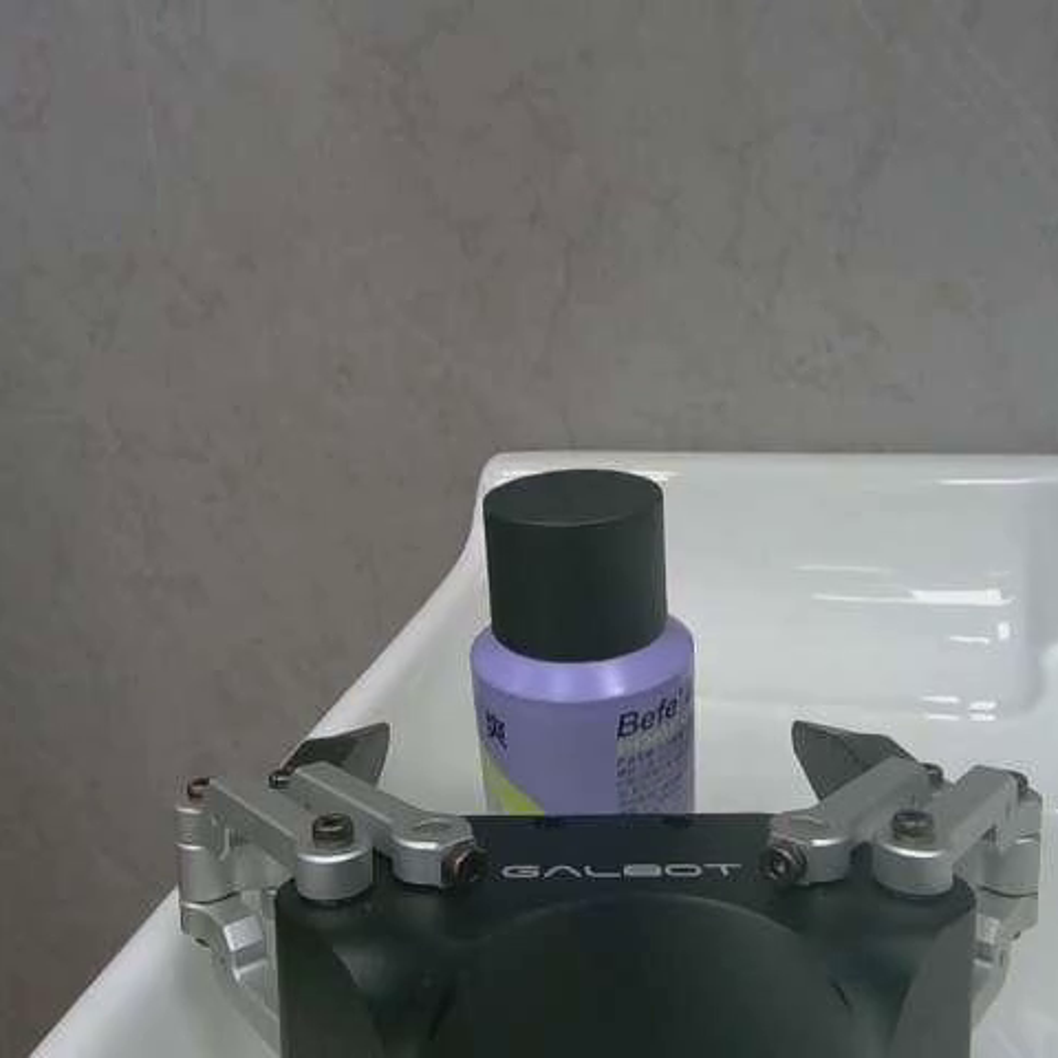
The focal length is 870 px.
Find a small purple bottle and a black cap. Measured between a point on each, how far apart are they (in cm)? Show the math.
Small purple bottle: at (580, 662), depth ≈ 15.2 cm
Black cap: at (576, 560), depth ≈ 14.6 cm
Gap across the image ≈ 1.8 cm
Depth gap = 15.2 − 14.6 = 0.6 cm
Total distance = √(gap across the image² + depth gap²) = √(1.8² + 0.6²) = 1.9 cm
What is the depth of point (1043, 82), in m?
0.28
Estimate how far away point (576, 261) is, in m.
0.34
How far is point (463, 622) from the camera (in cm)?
28.8
